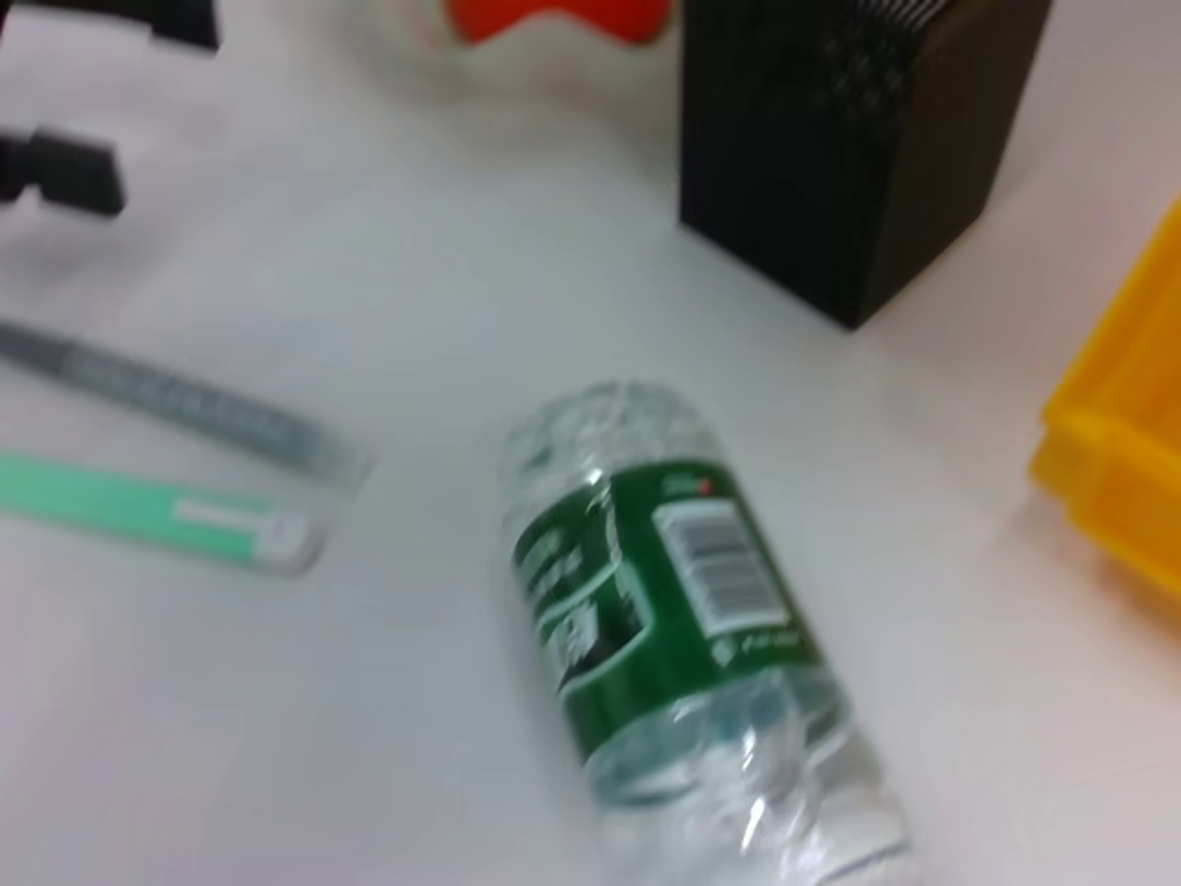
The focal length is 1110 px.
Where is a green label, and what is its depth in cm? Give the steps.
Location: (637, 591)
Opposite edges: (539, 641), (767, 549)
Apparent size = √((767 − 539)² + (641 − 549)²) = 246 px
Actual size ≈ 5.4 cm
Depth = focal length × actual size ÷ apparent size = 1110 × 5.4 ÷ 246 = 24.4 cm
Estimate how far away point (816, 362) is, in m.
0.339
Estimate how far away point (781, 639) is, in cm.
22.7
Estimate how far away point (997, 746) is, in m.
0.273
